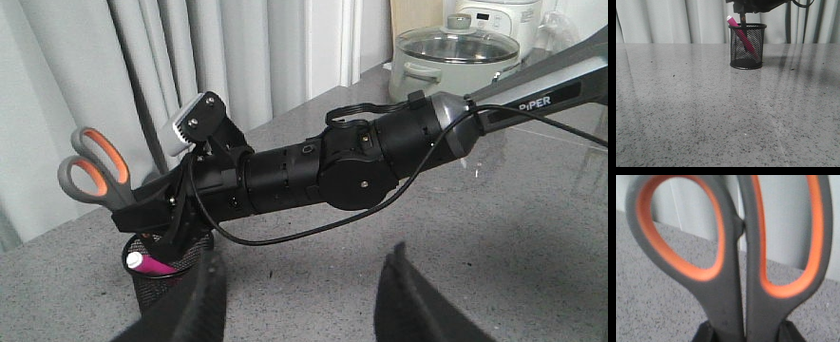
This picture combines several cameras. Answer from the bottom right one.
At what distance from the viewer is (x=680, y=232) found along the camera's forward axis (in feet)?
1.490

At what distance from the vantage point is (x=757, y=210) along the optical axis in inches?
4.05

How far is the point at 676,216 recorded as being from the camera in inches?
18.54

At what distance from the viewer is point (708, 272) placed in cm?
10.3

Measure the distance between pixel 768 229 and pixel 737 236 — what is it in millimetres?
276

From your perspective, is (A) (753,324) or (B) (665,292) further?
(B) (665,292)

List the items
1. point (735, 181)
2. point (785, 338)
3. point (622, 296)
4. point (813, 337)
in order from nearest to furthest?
point (785, 338)
point (813, 337)
point (622, 296)
point (735, 181)

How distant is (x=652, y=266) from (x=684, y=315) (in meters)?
0.108

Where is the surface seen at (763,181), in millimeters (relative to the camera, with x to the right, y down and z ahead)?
(43, -94, 334)

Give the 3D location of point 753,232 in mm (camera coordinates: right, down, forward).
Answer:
(10, -10, 104)

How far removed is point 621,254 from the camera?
0.409 metres

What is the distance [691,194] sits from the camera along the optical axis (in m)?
0.402

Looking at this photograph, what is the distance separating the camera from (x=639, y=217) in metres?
0.101

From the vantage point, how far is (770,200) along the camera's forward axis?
1.137ft

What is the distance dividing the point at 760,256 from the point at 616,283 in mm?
296

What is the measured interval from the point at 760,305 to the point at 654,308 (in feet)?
0.781

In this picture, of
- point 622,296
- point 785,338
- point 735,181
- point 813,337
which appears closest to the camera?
point 785,338

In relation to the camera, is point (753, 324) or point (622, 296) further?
point (622, 296)

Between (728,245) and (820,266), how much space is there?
42 mm

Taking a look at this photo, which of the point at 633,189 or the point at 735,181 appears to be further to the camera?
the point at 735,181

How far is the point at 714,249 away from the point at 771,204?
0.114 m

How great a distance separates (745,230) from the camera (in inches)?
4.19

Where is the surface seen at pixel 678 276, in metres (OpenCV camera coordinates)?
(-0.018, 0.007, 0.102)
